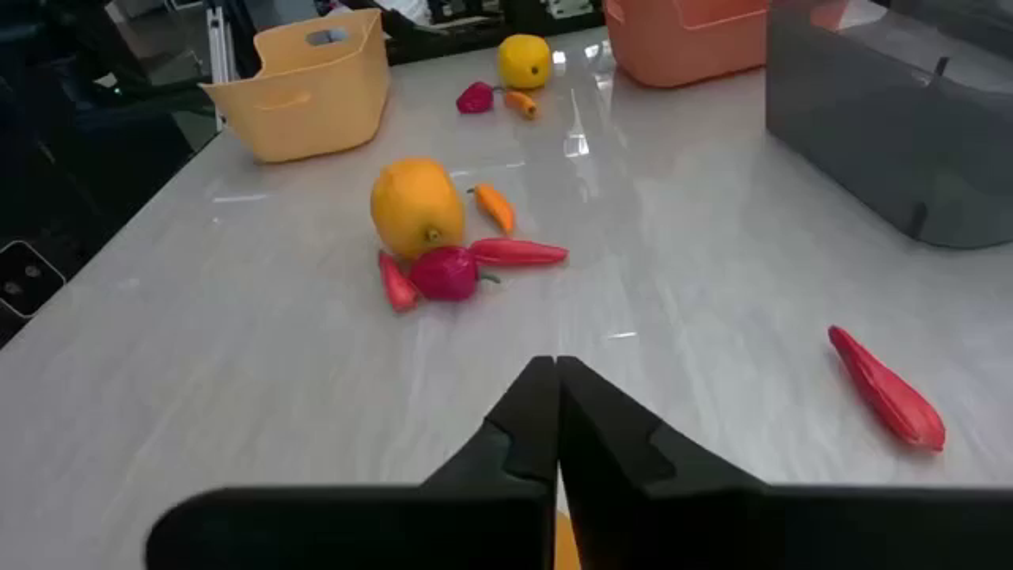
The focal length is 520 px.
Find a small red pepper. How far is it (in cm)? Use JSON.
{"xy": [906, 410], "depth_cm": 18.4}
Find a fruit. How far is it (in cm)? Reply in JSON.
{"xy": [417, 206], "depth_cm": 28.6}
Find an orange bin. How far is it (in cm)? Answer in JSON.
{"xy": [684, 40], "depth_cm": 41.6}
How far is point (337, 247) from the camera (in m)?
0.35
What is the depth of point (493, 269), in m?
0.30
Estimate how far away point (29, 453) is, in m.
0.26
